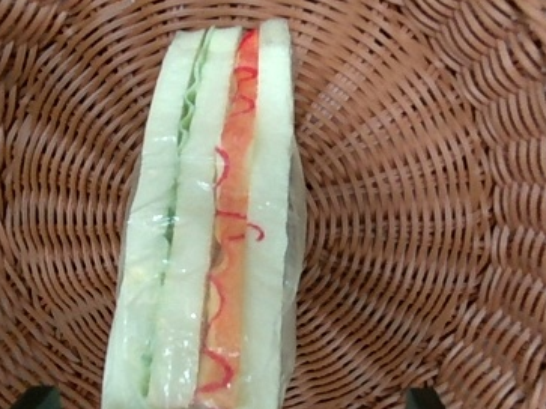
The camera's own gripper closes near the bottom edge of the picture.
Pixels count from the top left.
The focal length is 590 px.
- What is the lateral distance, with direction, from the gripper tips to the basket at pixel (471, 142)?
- Right 3.6 inches
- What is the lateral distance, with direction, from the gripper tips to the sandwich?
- Left 0.4 inches
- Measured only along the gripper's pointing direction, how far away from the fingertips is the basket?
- 3.6 inches
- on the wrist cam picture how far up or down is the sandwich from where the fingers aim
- Up 1.4 inches
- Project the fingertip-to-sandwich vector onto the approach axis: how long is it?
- 0.5 inches
